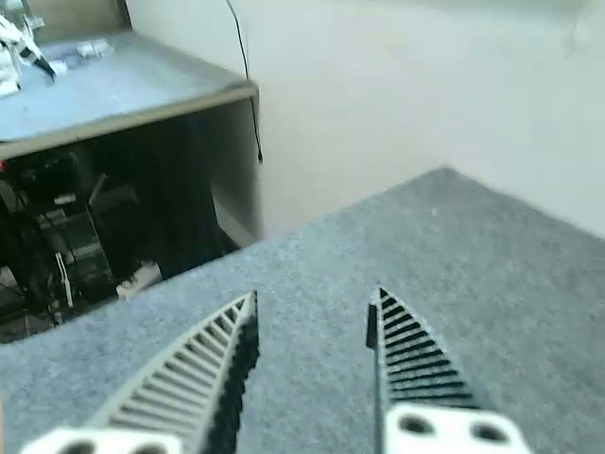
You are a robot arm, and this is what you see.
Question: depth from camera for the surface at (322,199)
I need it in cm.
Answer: 94.5 cm

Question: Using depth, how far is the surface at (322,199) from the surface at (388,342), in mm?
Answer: 848 mm

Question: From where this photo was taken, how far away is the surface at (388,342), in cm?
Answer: 10.2 cm

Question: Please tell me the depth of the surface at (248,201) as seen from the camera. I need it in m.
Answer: 1.322 m

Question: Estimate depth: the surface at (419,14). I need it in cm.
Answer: 57.6 cm

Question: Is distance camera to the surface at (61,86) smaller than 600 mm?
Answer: No

